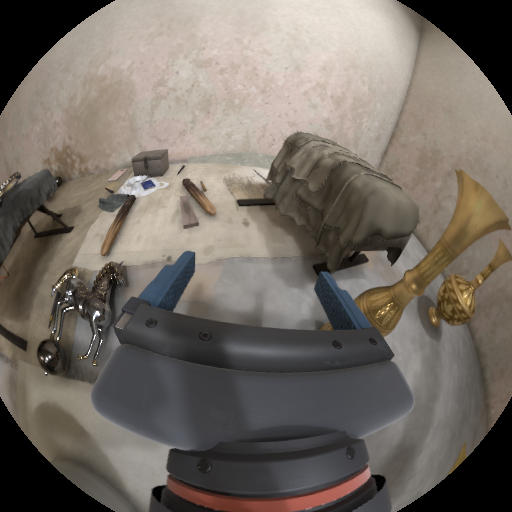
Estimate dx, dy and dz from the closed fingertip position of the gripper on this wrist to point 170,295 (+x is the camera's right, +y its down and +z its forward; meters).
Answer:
(-0.053, 0.010, -0.057)

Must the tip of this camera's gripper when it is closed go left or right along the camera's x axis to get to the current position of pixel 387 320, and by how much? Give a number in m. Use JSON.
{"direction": "right", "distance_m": 0.181}

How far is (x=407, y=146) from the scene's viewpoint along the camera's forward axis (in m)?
0.709

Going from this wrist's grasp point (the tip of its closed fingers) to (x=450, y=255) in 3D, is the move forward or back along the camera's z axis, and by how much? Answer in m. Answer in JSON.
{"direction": "back", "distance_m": 0.047}

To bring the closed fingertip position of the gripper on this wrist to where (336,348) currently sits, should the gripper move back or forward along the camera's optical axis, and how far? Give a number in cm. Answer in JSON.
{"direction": "back", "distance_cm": 9.5}

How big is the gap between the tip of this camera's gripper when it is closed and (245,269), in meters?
0.279

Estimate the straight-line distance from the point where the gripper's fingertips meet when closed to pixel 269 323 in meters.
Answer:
0.233

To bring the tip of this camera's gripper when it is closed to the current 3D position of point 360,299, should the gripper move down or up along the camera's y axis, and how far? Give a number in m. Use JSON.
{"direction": "down", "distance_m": 0.053}

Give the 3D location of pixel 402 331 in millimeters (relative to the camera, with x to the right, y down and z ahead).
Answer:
(436, 225, 361)

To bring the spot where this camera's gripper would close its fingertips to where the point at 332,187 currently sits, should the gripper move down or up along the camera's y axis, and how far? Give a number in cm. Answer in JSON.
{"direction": "up", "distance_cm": 15.5}

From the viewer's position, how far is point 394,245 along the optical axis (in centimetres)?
31.7

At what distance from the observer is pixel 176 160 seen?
827mm

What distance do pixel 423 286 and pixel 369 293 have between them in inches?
3.51

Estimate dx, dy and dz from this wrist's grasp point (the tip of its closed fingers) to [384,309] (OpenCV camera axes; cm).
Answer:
(17.5, 6.0, 3.7)

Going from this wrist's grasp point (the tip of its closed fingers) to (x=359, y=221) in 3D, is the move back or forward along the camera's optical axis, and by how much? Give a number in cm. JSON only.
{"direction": "forward", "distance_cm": 11.2}

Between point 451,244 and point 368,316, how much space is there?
0.150 m

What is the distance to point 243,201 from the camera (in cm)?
60.5

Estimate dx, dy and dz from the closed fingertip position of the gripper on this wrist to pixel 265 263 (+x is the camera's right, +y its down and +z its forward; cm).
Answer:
(2.2, 0.5, 30.0)

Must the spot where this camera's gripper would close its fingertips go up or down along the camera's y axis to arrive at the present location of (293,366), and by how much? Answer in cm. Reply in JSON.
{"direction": "down", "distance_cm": 2.2}

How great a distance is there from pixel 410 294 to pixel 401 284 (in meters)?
0.019
